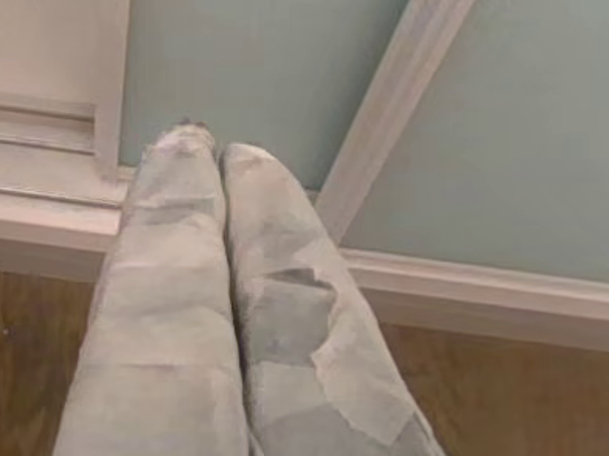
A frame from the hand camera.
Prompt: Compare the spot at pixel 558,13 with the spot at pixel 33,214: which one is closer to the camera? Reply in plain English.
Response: The spot at pixel 558,13, by the look of it.

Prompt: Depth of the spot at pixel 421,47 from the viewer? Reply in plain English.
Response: Approximately 50.1 cm.

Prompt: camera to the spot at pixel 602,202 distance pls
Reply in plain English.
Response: I'd say 63.3 cm.

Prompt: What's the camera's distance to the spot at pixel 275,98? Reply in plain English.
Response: I'd say 61.0 cm.

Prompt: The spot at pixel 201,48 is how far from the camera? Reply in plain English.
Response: It's roughly 56.7 cm from the lens.

